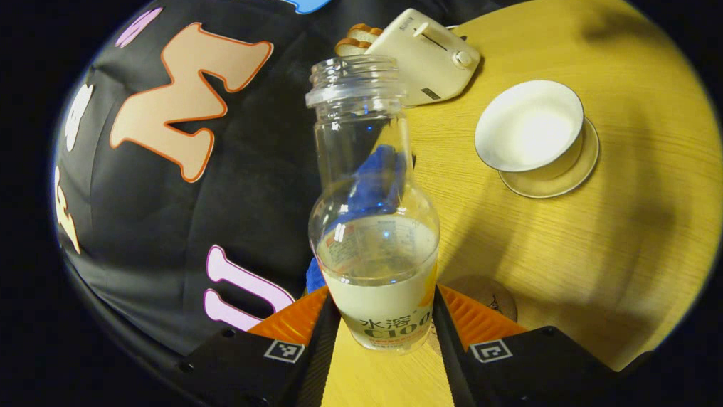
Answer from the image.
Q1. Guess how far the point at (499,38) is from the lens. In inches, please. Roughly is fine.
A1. 10 inches

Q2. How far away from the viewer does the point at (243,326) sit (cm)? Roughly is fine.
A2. 44 centimetres

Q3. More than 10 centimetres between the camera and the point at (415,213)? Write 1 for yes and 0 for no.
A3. 0

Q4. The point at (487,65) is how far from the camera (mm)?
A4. 249 millimetres

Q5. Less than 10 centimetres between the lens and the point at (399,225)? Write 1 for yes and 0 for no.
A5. 1

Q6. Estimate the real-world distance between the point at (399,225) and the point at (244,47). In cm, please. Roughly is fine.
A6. 51 centimetres

